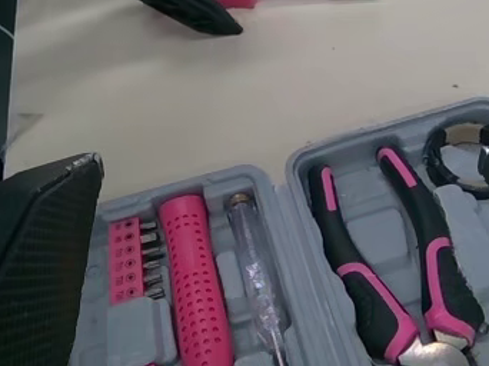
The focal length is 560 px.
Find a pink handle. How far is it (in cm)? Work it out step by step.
Pixel: (203, 336)
Edge pixels: (175, 304), (222, 296)
Size in the image = √((222 − 175)² + (304 − 296)²) = 48 px
Physical size ≈ 2.1 cm
Depth = focal length × physical size / size in the image = 560 × 2.1 / 48 = 24.5 cm
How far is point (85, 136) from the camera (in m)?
0.361
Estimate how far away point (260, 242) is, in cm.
26.4
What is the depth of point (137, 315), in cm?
24.8
